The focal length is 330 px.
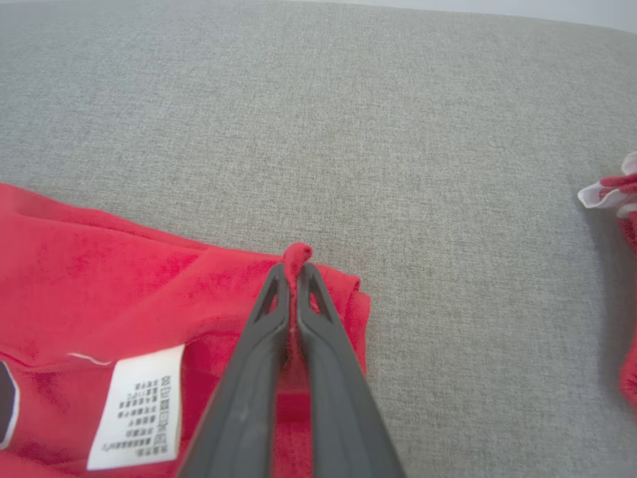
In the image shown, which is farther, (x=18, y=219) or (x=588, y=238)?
(x=588, y=238)

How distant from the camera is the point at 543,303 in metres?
0.147

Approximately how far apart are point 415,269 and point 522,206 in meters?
0.070

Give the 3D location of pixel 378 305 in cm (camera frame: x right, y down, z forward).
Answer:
(2.6, 2.8, 14.2)

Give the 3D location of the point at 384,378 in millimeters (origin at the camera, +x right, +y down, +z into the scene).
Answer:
(26, 55, 131)

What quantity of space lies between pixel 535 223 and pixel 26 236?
234 mm

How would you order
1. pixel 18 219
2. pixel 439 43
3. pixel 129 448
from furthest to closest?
pixel 439 43 > pixel 18 219 > pixel 129 448

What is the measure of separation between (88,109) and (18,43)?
0.119m

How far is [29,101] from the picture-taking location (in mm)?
191

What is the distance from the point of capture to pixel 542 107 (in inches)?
8.21

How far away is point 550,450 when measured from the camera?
0.408ft

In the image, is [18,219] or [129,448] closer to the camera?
[129,448]

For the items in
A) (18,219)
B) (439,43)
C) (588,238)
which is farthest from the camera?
(439,43)

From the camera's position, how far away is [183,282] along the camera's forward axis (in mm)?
119

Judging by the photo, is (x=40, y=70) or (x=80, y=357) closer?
(x=80, y=357)

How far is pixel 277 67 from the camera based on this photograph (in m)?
0.214

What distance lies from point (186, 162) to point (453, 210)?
13.9cm

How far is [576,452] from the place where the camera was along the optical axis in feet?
0.408

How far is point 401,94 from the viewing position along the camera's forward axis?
0.204m

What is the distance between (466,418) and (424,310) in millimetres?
43

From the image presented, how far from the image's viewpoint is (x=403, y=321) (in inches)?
5.52

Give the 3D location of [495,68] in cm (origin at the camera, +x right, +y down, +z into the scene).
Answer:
(12.2, -11.8, 22.7)

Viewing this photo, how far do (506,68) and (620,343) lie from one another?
0.185m
